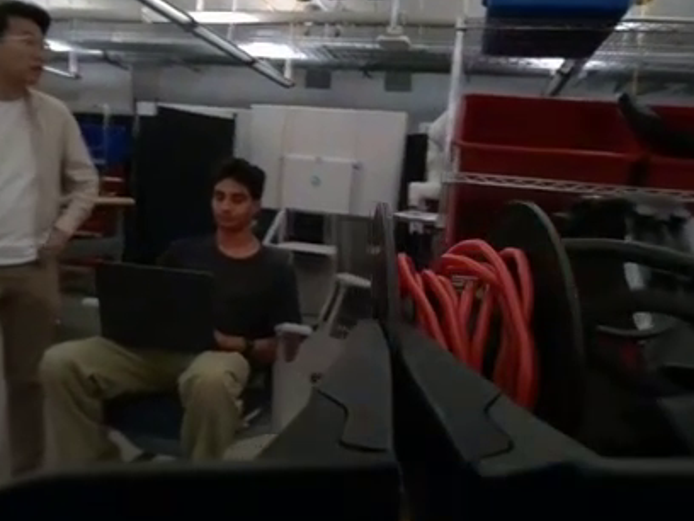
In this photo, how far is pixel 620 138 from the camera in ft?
5.79

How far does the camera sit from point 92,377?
4.965 ft

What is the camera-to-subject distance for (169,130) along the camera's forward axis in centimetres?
422.4

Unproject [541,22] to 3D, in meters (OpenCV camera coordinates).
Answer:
(0.597, -0.729, 1.675)

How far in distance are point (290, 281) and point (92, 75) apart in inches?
182.44

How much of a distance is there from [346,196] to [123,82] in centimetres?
256.9

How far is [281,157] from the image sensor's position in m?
4.98

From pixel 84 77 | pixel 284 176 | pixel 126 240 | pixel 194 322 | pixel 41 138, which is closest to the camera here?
pixel 194 322

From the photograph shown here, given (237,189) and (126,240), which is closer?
(237,189)

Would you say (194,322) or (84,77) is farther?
(84,77)

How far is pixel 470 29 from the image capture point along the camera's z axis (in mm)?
1781

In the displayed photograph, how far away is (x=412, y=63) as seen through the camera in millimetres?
4933

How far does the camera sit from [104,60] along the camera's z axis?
17.799 ft

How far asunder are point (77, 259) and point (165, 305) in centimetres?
239.5

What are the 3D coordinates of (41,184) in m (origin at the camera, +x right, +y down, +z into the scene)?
(-0.974, -0.241, 1.740)

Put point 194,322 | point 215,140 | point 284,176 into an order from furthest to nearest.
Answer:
point 284,176
point 215,140
point 194,322

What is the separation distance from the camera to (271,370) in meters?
1.86

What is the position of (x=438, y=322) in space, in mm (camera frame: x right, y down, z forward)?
(22, 15, 137)

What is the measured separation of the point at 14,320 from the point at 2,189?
17.09 inches

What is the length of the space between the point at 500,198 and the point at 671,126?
1.800 feet

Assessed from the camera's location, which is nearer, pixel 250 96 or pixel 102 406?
pixel 102 406

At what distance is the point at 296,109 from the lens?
4.95 metres

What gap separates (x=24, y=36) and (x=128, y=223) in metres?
2.30
